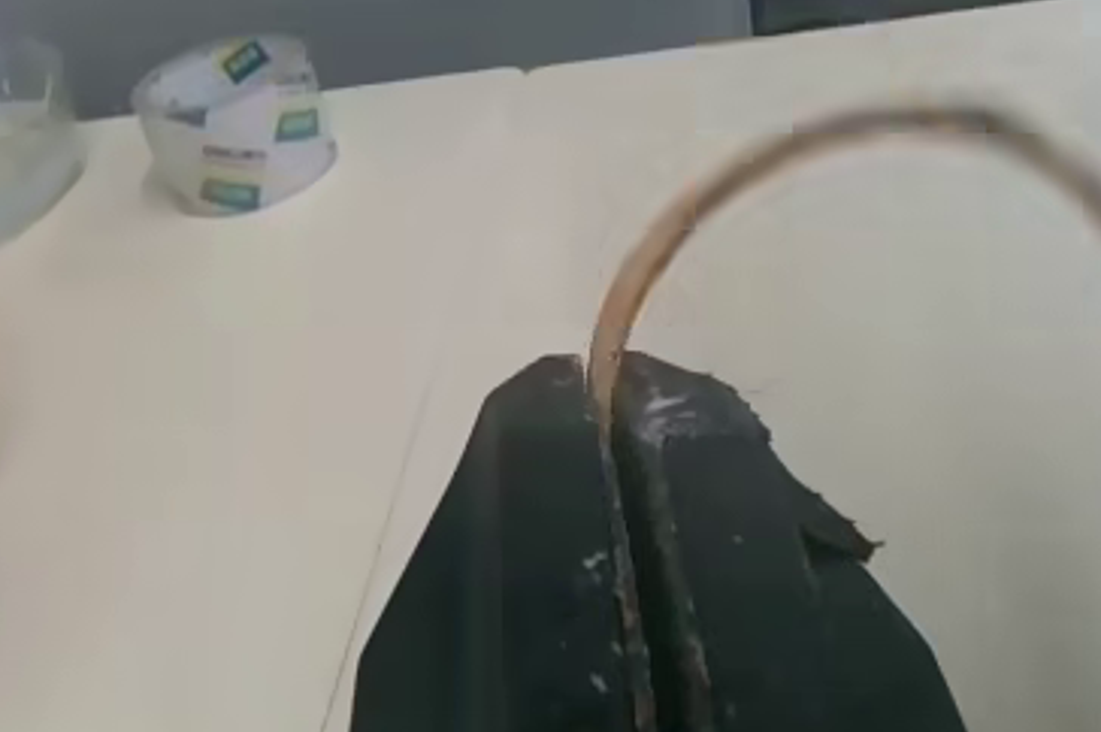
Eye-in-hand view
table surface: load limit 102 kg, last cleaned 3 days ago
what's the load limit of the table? 102 kg
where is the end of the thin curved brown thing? it's between the tips of the two dark gripper fingers.
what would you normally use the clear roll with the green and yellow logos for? sticking or sealing things
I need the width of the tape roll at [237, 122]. Approximately 8.9 cm.
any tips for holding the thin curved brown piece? grip it gently so it doesn't snap or slip
